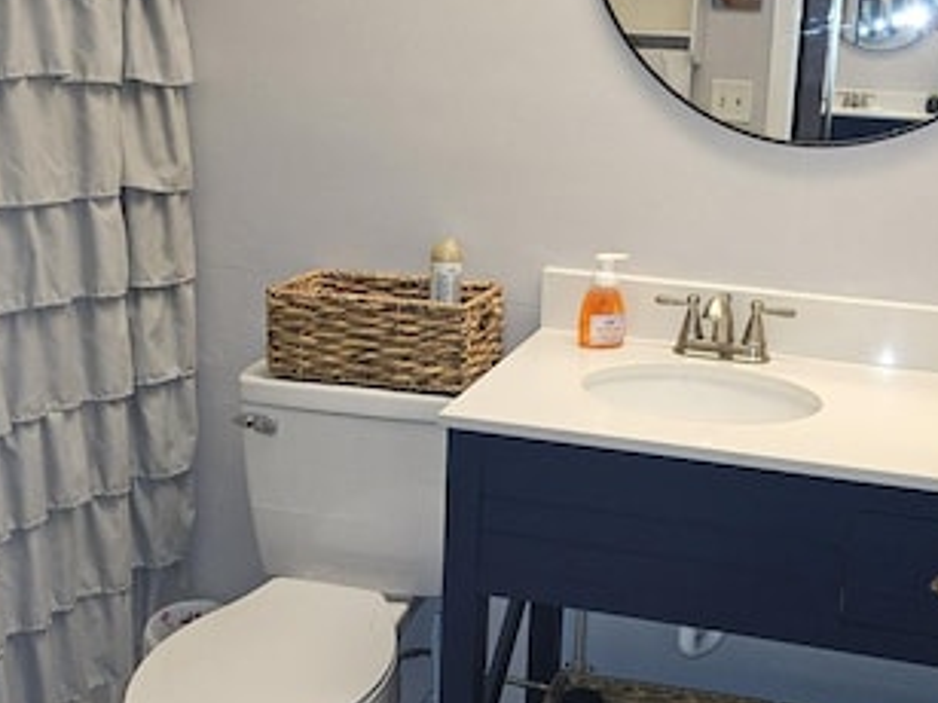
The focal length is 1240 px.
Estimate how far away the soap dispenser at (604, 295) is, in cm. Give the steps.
Edges: (601, 253), (601, 349)
Physical size ≈ 15.9 cm
Apparent size = 349 - 253 = 96 px
Distance = focal length * physical size / apparent size = 1240 * 15.9 / 96 = 205.4 cm
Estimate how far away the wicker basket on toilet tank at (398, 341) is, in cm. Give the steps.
Edges: (265, 324), (503, 341)
Physical size ≈ 38.8 cm
Apparent size = sqrt((503 - 265)^2 + (341 - 324)^2) = 239 px
Distance = focal length * physical size / apparent size = 1240 * 38.8 / 239 = 201.3 cm
